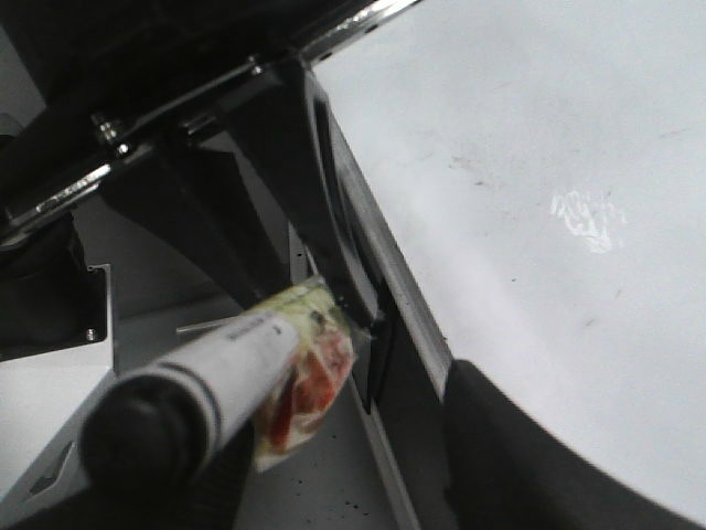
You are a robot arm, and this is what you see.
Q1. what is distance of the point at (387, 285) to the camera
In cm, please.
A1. 37.3

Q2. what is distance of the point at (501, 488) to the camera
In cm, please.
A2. 7.7

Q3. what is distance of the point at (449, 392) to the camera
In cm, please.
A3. 10.7

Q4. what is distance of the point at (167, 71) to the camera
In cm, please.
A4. 13.0

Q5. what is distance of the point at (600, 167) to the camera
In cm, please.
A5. 29.8

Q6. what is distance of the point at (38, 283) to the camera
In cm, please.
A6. 36.8

